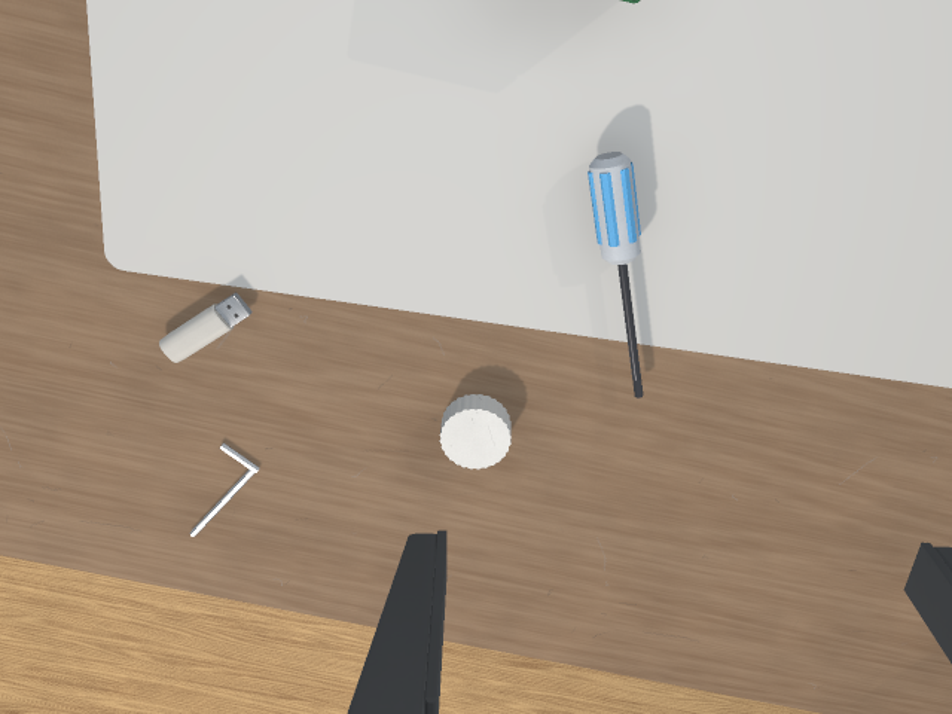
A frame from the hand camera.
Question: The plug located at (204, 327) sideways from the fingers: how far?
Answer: 16.1 cm to the left

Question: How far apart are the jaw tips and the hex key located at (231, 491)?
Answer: About 34.8 cm

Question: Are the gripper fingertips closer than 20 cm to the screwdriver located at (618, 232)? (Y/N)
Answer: N

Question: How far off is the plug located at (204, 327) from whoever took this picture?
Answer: About 37.3 cm

